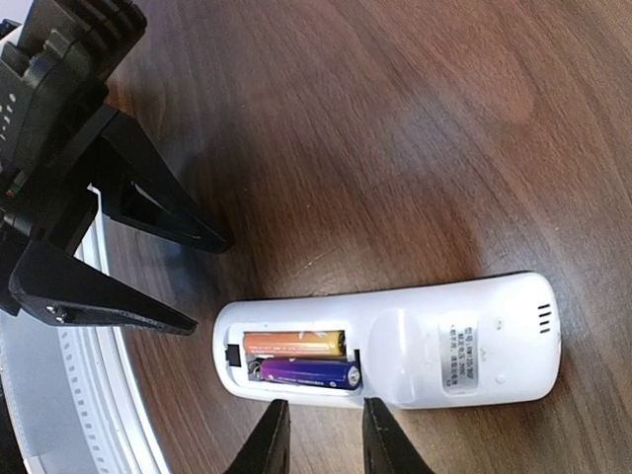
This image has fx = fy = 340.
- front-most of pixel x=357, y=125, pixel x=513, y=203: pixel x=513, y=203
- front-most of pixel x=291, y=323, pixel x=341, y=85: pixel x=291, y=323
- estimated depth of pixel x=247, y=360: 13 centimeters
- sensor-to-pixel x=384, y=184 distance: 14 centimeters
